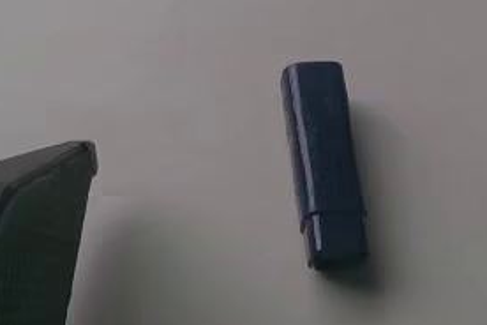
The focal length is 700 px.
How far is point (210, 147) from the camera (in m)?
0.112
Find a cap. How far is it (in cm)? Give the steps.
Position in the image: (322, 161)
Edge pixels: (308, 62), (340, 268)
Apparent span = sqrt((340 - 308)^2 + (268 - 62)^2) = 208 px
Physical span: about 3.3 cm
Depth = focal length * physical span / apparent span = 700 * 3.3 / 208 = 11.1 cm
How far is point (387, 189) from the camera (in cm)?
11.0
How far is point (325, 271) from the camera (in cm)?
10.3
